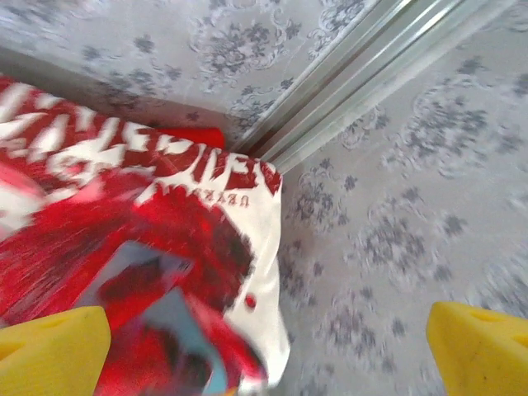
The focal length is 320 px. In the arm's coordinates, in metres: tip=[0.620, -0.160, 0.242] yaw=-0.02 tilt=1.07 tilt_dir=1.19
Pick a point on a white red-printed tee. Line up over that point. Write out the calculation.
White red-printed tee: pixel (164, 206)
Spot straight below the gripper: (161, 350)
Gap right in the image ≈ -0.009 m
Gap up in the image ≈ 0.088 m
Image right, in the arm's axes = (cos(yaw), sin(yaw)) = (cos(-0.02), sin(-0.02)) = (1.000, -0.020)
Image up, in the arm's axes = (-sin(yaw), cos(yaw)) = (0.020, 1.000)
Move = gap right * image right + gap up * image up = -0.009 * (1.000, -0.020) + 0.088 * (0.020, 1.000) = (-0.007, 0.088) m
Goal = tip + move = (0.620, -0.160) + (-0.007, 0.088) = (0.613, -0.072) m
Length of the move = sqrt((-0.007)^2 + 0.088^2) = 0.088 m
Already lined up (within 0.02 m)? 0.088 >= 0.02, so no
